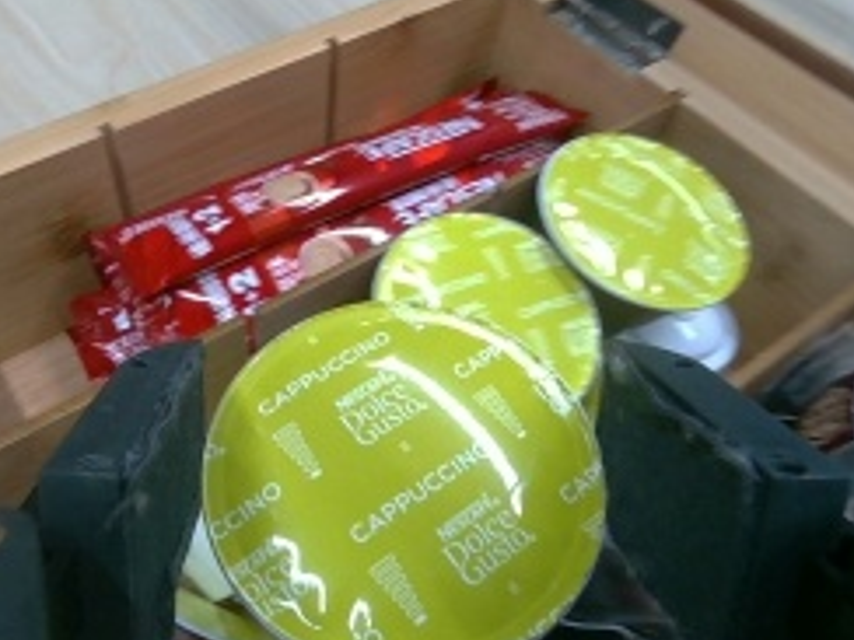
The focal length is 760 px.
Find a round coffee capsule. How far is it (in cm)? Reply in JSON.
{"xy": [642, 218], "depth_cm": 18.2}
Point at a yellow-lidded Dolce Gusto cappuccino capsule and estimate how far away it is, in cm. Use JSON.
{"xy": [404, 473], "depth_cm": 8.7}
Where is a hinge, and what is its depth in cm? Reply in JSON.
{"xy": [607, 15], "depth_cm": 23.1}
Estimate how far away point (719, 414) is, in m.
0.078
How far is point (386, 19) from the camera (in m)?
0.224
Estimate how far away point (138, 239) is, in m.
0.200
